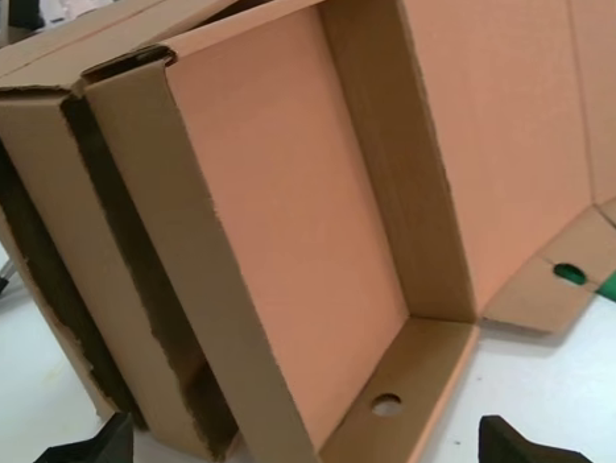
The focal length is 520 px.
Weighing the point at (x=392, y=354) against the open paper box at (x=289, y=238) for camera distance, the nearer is the open paper box at (x=289, y=238).
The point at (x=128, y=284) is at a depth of 22.9 cm.
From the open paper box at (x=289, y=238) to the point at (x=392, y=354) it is 13.2 cm.
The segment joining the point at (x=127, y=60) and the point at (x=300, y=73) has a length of 13.5 cm.
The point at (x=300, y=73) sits 28.9 cm from the camera.
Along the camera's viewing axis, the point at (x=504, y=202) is 38.1 cm out.
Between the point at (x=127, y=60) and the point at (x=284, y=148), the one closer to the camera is the point at (x=127, y=60).
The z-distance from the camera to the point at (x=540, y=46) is 38.1 cm.
